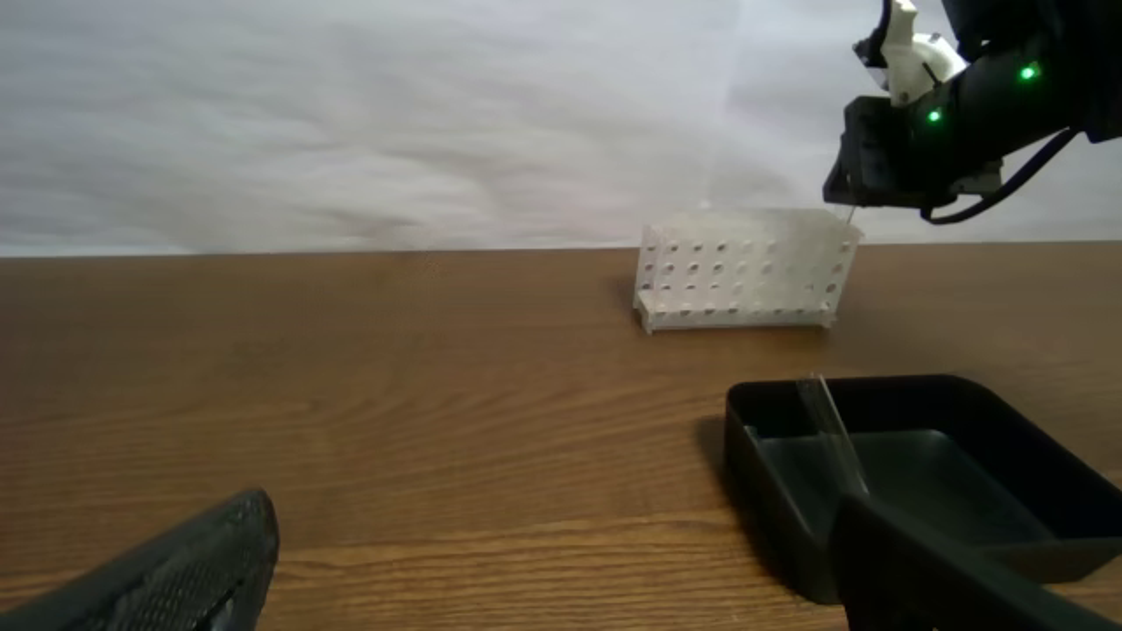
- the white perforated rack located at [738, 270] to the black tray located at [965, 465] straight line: 21 cm
